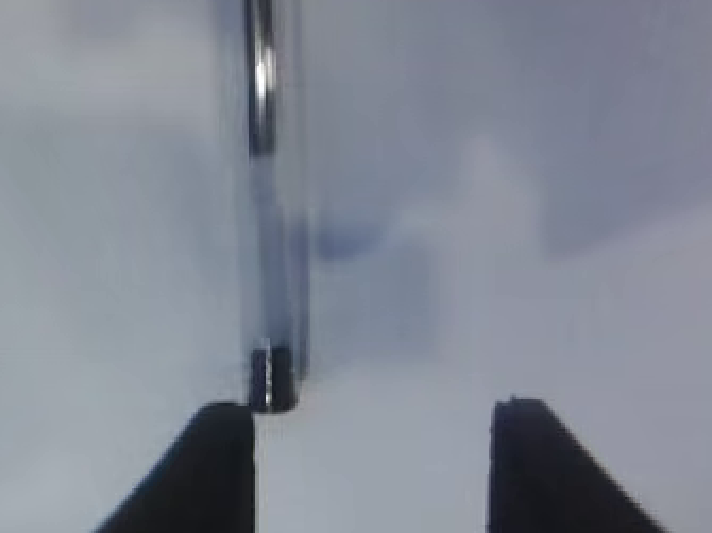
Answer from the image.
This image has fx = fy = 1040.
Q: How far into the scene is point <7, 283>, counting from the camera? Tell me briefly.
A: Point <7, 283> lies at roughly 0.164 metres from the camera.
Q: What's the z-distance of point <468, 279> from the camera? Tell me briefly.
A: In camera coordinates, point <468, 279> has a depth of 0.163 metres.
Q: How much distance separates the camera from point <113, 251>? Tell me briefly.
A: In camera coordinates, point <113, 251> has a depth of 0.162 metres.
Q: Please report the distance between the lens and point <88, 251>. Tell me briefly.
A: The scene depth at point <88, 251> is 0.163 metres.
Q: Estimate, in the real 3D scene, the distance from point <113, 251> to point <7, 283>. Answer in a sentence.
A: The segment joining point <113, 251> and point <7, 283> has a length of 0.018 metres.
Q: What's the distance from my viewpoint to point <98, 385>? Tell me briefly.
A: Looking through the camera, point <98, 385> is about 0.169 metres away.
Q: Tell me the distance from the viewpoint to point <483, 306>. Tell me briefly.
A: From the lens, point <483, 306> is about 0.164 metres away.
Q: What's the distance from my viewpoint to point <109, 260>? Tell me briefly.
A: Along the camera's viewing axis, point <109, 260> is 0.163 metres out.
